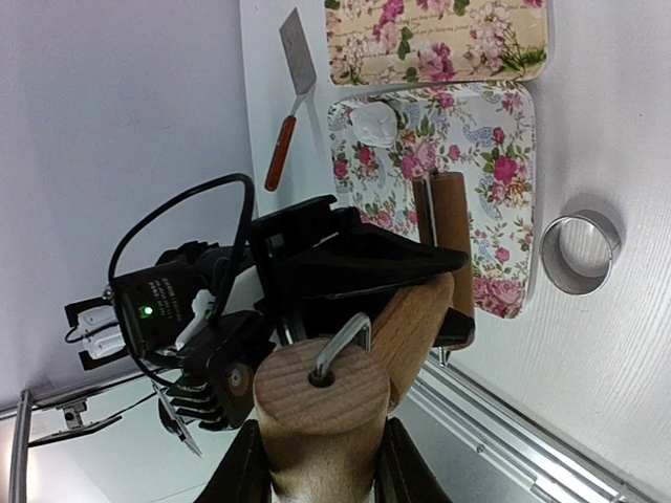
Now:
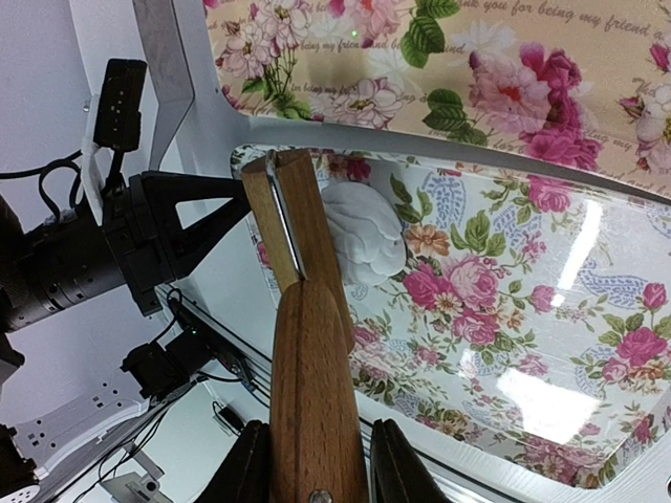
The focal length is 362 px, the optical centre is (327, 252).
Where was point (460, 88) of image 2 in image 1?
[416, 65]
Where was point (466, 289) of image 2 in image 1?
[423, 159]
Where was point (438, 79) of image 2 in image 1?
[409, 63]
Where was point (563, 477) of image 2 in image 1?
[496, 310]
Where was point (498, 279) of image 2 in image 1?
[435, 148]
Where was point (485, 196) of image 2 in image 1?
[426, 108]
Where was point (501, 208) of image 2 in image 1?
[431, 111]
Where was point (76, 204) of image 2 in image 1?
moved
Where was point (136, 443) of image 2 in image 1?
hidden
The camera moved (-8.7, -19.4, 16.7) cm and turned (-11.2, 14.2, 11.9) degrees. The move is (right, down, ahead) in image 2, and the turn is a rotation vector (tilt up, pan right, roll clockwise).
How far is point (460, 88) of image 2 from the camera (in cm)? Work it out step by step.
Same point in image 1: (416, 65)
Lens distortion: too large to triangulate
Depth by eye ≈ 12.5 cm
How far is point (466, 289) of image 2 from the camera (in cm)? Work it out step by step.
Same point in image 1: (423, 159)
Lens distortion: too large to triangulate
Depth by eye ≈ 17.7 cm
